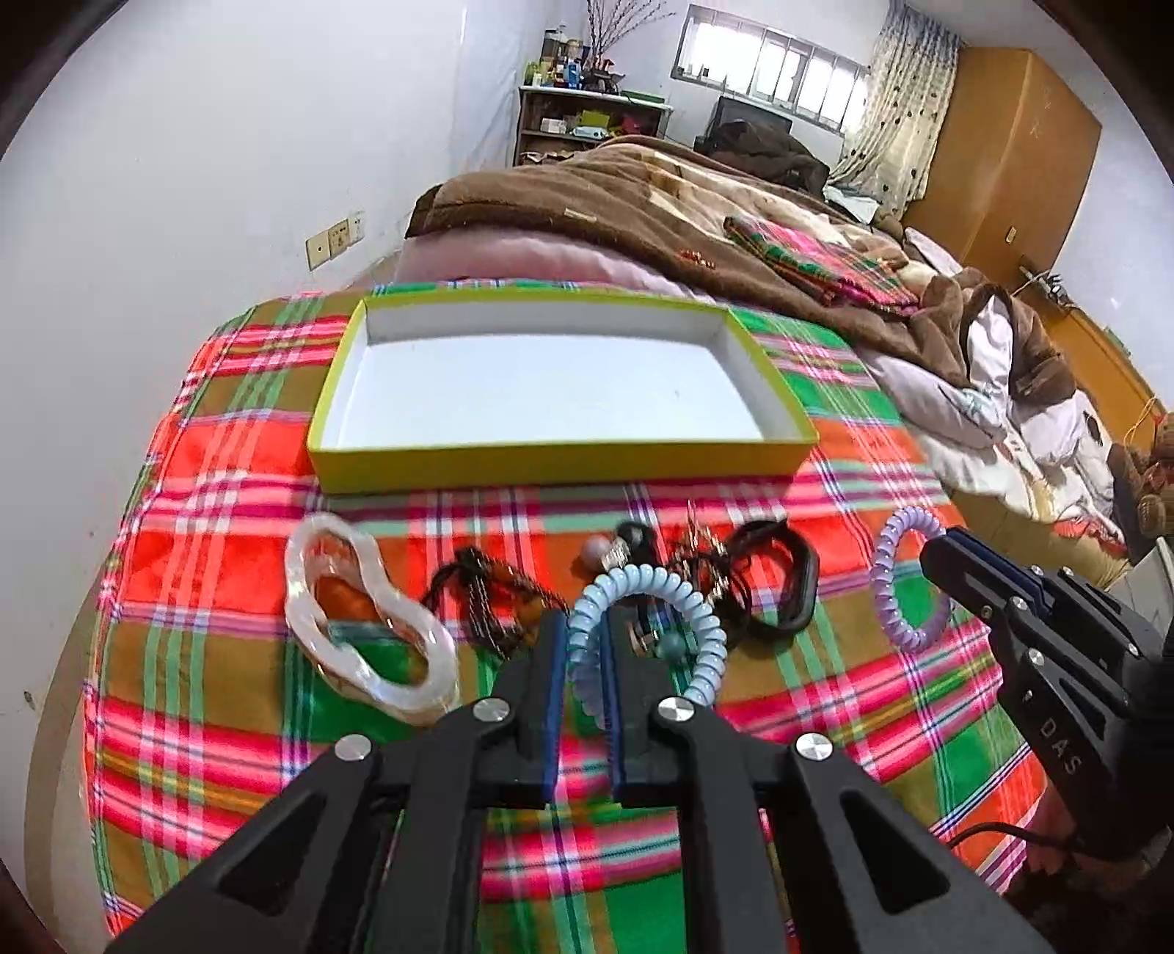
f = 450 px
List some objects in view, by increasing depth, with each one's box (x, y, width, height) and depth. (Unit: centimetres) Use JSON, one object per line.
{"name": "beaded bracelet", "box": [420, 546, 147, 114], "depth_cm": 18.5}
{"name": "white box with green rim", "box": [307, 286, 510, 208], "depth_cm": 26.1}
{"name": "red plaid cloth", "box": [724, 216, 195, 99], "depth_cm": 55.8}
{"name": "brown blanket", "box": [406, 136, 669, 268], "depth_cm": 62.7}
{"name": "brown blanket", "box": [699, 119, 131, 81], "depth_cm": 154.7}

